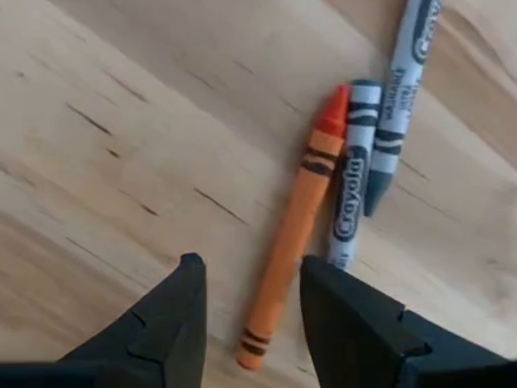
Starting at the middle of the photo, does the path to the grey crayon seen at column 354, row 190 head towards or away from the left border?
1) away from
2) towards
1)
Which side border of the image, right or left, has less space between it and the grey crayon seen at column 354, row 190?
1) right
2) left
1)
